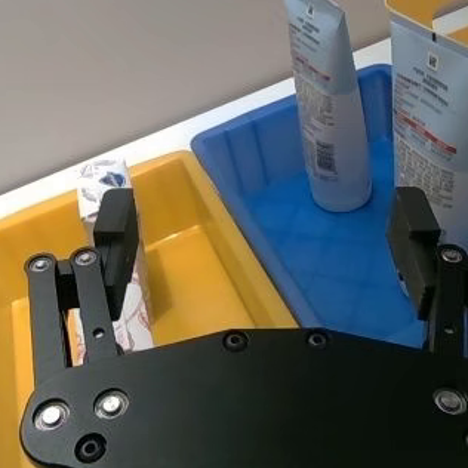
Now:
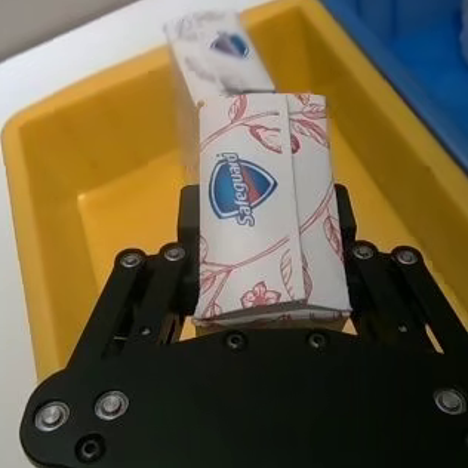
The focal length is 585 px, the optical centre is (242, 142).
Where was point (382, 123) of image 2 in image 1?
[222, 236]
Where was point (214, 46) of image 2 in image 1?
[101, 180]
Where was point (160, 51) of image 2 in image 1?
[72, 191]
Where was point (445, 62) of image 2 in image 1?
[301, 202]
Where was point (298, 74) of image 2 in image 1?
[187, 210]
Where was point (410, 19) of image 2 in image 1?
[277, 171]
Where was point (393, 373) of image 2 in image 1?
on the gripper
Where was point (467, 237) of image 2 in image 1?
[264, 309]
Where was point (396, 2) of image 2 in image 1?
[262, 158]
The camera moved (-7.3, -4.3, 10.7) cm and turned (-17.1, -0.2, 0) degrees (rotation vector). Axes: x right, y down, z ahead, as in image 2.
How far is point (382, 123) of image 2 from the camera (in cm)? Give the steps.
Match in image 1: (222, 236)
Lens distortion: small
Without the rotation = (222, 236) rotated by (17.1, 0.2, 0) degrees = (224, 60)
Shift in x = 224 − 382 = -158 px
Pixels from centre = 224 − 242 = -18 px
Depth = (focal length × move right − pixels from centre × move ahead) / shift = (585 × (-7.3) − (-18) × 10.7) / (-158) = (-4270.5 − (-192.6)) / (-158) = -4077.9 / (-158) = 25.8 cm
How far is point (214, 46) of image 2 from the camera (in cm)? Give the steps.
Match in image 1: (101, 180)
Lens distortion: small
Without the rotation = (101, 180) rotated by (17.1, 0.2, 0) degrees = (100, 3)
Shift in x = 100 − 214 = -114 px
Pixels from centre = 100 − 242 = -142 px
Depth = (focal length × move right − pixels from centre × move ahead) / shift = (585 × (-7.3) − (-142) × 10.7) / (-114) = (-4270.5 − (-1519.4)) / (-114) = -2751.1 / (-114) = 24.1 cm
